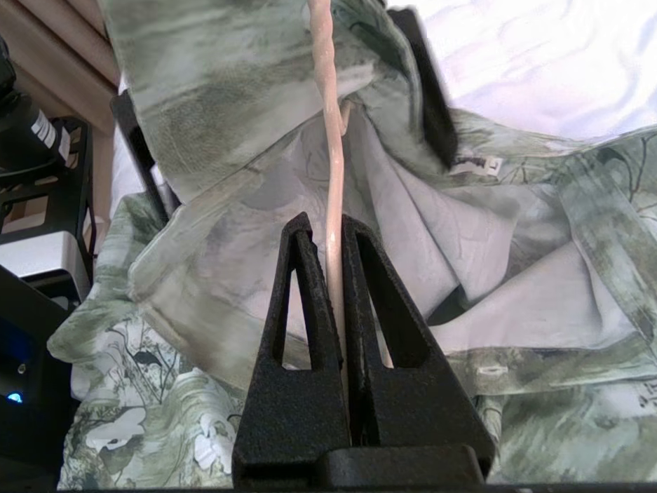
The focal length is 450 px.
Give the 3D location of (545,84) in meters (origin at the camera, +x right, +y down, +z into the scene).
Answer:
(0.164, -0.123, 0.354)

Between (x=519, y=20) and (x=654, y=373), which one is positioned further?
(x=519, y=20)

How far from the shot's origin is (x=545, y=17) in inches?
15.37

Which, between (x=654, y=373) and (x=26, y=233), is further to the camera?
(x=26, y=233)

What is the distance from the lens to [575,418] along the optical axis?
0.749ft

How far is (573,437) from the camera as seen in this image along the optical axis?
0.23 meters

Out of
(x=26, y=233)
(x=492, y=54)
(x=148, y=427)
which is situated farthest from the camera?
(x=26, y=233)

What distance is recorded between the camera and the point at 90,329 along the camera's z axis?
370 mm

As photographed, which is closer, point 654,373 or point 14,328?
point 654,373

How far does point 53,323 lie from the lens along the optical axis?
1.355 ft

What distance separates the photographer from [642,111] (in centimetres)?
31.6

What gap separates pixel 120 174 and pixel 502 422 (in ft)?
1.69

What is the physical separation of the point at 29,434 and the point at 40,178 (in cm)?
35.3

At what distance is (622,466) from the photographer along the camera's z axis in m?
0.21

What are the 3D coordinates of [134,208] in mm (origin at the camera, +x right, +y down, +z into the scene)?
(-185, -36, 416)

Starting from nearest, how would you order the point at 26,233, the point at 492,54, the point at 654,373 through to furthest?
the point at 654,373
the point at 492,54
the point at 26,233

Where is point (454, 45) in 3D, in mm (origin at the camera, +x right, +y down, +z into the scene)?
(112, -180, 414)

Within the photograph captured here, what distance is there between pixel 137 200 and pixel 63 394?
19.3cm

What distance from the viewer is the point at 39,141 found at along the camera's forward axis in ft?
1.76

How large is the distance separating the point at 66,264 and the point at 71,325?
140 mm

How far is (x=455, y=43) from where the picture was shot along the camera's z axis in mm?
415

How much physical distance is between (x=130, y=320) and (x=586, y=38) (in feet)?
1.41

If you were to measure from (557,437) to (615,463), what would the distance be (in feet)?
0.09
